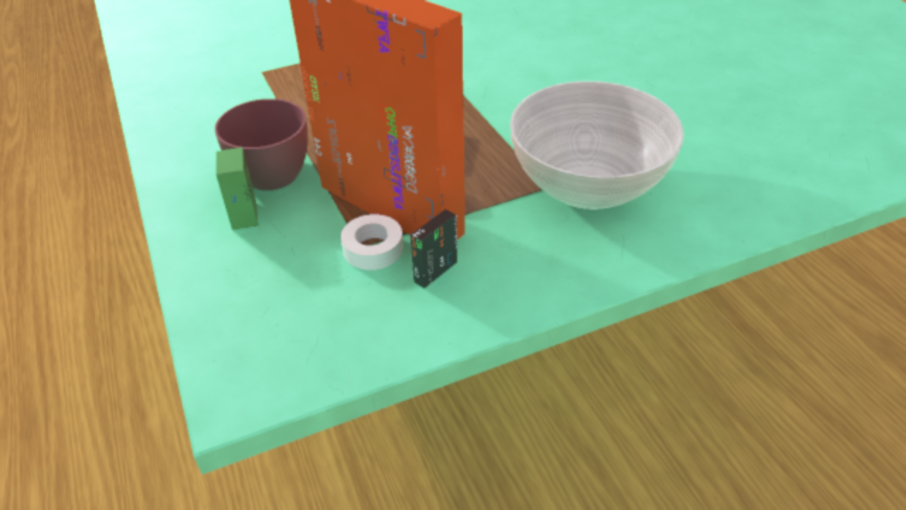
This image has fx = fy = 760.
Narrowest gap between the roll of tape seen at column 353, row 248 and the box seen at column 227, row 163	10 cm
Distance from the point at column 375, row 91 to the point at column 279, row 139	22 cm
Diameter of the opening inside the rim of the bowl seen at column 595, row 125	16 cm
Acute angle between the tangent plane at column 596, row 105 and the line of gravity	21 deg
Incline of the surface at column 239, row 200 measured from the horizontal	90 deg
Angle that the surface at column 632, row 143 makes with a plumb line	39 deg
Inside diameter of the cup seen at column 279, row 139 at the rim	9 cm
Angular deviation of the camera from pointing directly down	47 deg
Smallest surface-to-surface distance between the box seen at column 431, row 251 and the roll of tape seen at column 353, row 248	3 cm
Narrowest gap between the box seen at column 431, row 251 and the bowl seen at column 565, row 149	9 cm
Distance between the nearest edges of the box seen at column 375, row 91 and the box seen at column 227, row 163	7 cm
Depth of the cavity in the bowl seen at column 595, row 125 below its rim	7 cm
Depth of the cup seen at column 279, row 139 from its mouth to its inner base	6 cm
